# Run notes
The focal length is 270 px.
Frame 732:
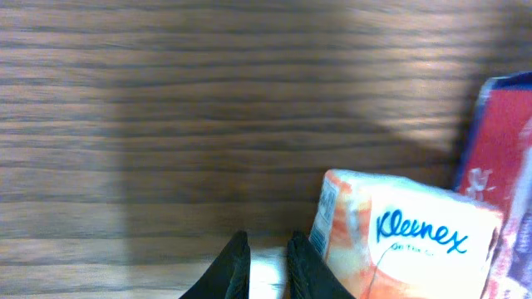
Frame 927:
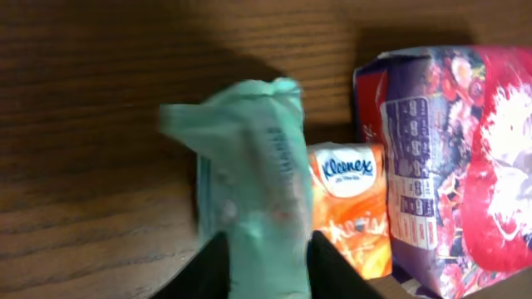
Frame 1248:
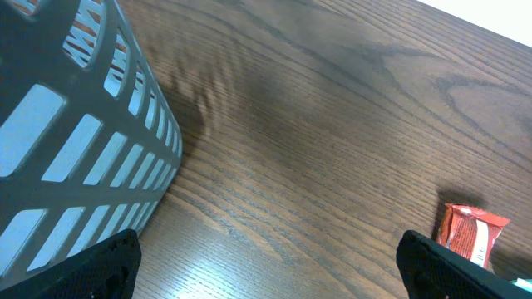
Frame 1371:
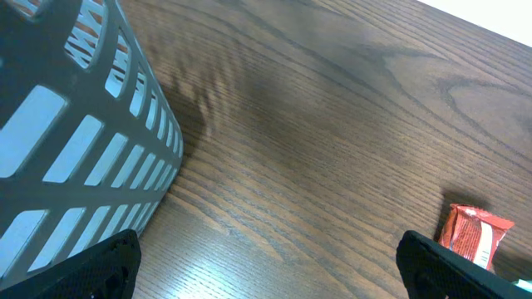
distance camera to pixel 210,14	13 in
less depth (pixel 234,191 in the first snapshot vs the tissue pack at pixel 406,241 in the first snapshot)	the tissue pack at pixel 406,241 in the first snapshot
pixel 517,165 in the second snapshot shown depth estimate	5 in
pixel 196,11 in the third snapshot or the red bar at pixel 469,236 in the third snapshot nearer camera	the red bar at pixel 469,236 in the third snapshot
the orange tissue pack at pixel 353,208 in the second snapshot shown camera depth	5 in
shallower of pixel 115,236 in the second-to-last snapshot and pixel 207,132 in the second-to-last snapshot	pixel 115,236 in the second-to-last snapshot
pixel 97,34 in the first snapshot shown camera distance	3 in
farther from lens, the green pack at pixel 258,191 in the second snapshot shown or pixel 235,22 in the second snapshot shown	pixel 235,22 in the second snapshot shown
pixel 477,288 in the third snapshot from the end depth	5 in
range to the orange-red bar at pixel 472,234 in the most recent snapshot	10 in
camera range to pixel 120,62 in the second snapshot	5 in
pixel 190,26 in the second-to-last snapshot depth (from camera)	13 in
